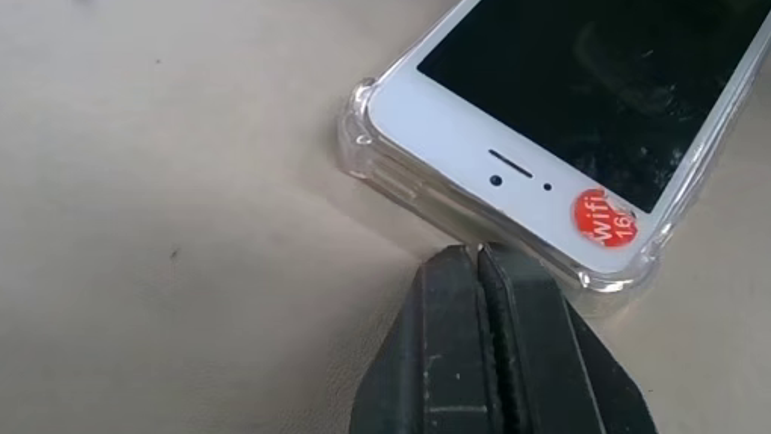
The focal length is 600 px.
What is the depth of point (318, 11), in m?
0.125
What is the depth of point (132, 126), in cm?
10.7
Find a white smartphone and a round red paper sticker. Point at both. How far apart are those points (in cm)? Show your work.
White smartphone: at (606, 43), depth ≈ 12.0 cm
Round red paper sticker: at (603, 220), depth ≈ 10.1 cm
Difference across the image ≈ 3.7 cm
Depth difference = 12.0 - 10.1 = 1.9 cm
Total distance = √(difference across the image² + depth difference²) = √(3.7² + 1.9²) = 4.2 cm
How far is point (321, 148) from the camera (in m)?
0.109
